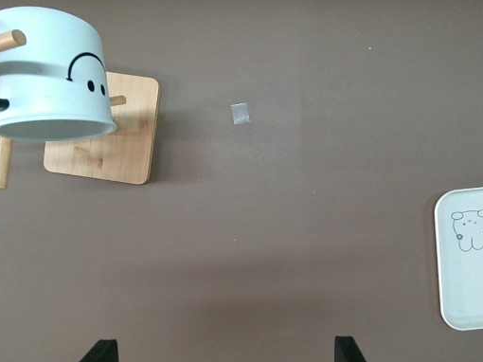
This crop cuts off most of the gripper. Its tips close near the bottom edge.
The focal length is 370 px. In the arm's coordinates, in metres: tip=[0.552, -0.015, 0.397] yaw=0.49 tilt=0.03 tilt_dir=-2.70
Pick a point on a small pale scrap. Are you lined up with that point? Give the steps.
Small pale scrap: pixel (241, 114)
Spot straight below the gripper: (252, 225)
Error right in the image ≈ -0.014 m
Error up in the image ≈ 0.169 m
Image right, in the arm's axes = (cos(yaw), sin(yaw)) = (cos(0.49), sin(0.49)) = (0.882, 0.471)
Image up, in the arm's axes = (-sin(yaw), cos(yaw)) = (-0.471, 0.882)
Move = error right × image right + error up × image up = -0.014 × (0.882, 0.471) + 0.169 × (-0.471, 0.882) = (-0.092, 0.142) m
New position = tip + move = (0.552, -0.015) + (-0.092, 0.142) = (0.460, 0.127) m
Length of the move = √((-0.092)² + 0.142²) = 0.169 m
Lined up (within 0.02 m)? 0.169 ≥ 0.02, so no
